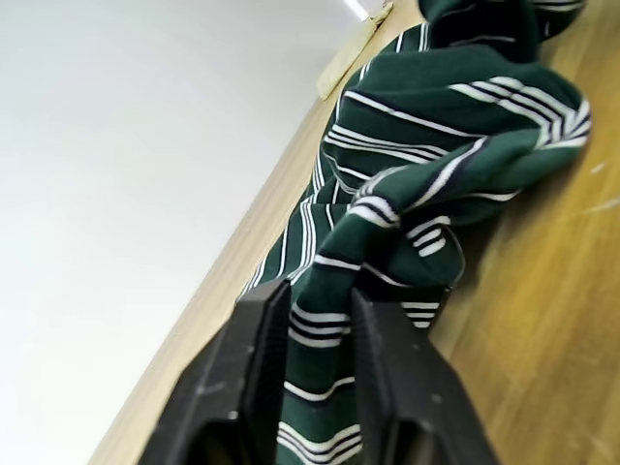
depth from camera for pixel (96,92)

Approximately 21.2 inches.

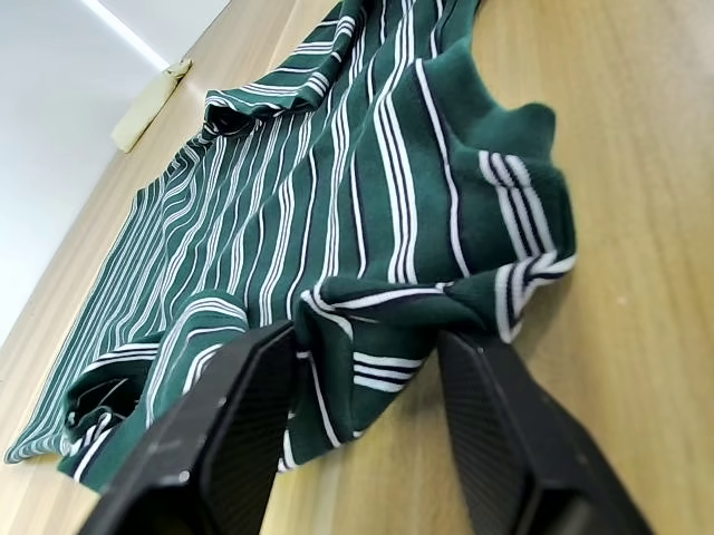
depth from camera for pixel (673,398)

Approximately 3.0 inches.

